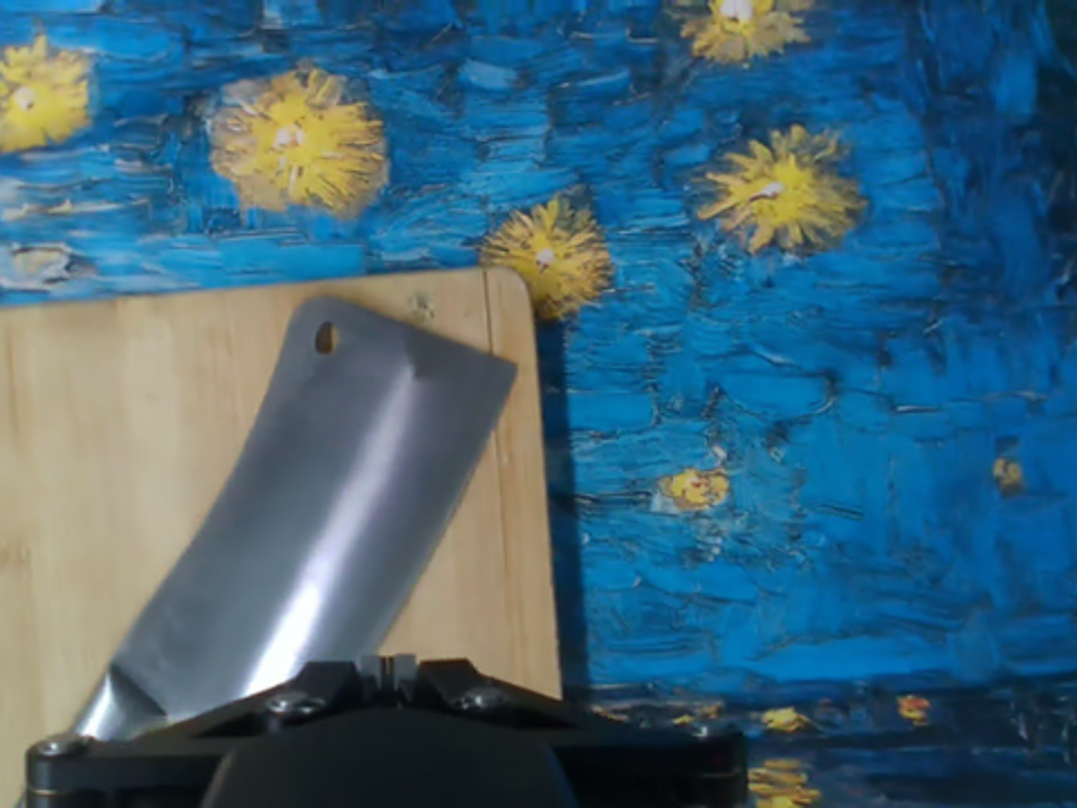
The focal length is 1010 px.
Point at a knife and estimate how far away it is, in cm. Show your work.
Pixel: (283, 591)
Edge pixels: (214, 506), (402, 606)
Span in pixels = √((402 − 214)² + (606 − 506)²) = 213 px
Physical span ≈ 8.2 cm
Depth = focal length × physical span ÷ span in pixels = 1010 × 8.2 ÷ 213 = 38.9 cm
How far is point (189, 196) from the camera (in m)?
0.39
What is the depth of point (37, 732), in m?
0.39
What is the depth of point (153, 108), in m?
0.39
